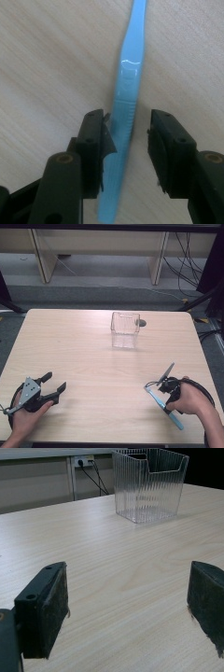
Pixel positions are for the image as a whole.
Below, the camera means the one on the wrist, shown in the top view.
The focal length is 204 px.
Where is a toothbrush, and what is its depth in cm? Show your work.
Location: (128, 79)
Edges: (112, 110), (135, 113)
Size in the image = √((135 − 112)² + (113 − 110)²) = 23 px
Actual size ≈ 1.3 cm
Distance = focal length × actual size / size in the image = 204 × 1.3 / 23 = 11.5 cm
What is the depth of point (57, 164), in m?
0.06
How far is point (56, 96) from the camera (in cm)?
12.6
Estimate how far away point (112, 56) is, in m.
0.12
